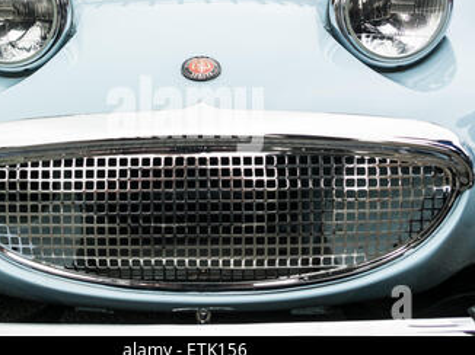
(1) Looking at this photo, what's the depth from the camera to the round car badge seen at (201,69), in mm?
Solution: 1360
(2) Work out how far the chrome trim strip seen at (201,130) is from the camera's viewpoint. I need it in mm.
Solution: 1281
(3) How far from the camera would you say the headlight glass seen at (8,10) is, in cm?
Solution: 141.7
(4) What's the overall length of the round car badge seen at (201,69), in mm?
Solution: 56
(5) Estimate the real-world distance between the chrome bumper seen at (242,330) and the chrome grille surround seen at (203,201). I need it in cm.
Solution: 20.5
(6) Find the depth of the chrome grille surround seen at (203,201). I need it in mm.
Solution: 1310
